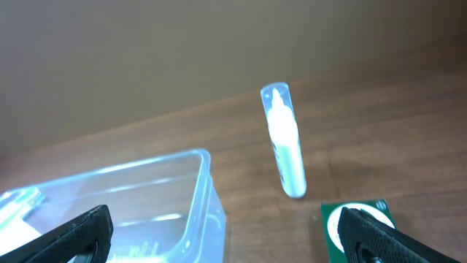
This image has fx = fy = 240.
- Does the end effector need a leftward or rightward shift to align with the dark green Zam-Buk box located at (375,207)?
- Right
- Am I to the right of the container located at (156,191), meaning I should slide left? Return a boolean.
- True
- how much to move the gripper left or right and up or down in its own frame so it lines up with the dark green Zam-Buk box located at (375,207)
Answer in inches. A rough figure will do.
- 6 in to the right / 4 in down
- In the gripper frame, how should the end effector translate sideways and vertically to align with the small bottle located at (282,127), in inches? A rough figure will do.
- 2 in to the right / 1 in down
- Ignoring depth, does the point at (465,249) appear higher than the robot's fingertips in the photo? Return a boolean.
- False
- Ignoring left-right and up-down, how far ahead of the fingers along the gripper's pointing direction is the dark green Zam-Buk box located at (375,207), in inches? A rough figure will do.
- 4 in
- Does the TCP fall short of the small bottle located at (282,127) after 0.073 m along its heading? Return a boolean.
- True
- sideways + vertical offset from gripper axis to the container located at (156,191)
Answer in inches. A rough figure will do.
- 4 in to the left / 5 in down
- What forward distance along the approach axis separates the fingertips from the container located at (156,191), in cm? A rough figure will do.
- 18 cm
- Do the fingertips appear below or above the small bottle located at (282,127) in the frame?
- Below
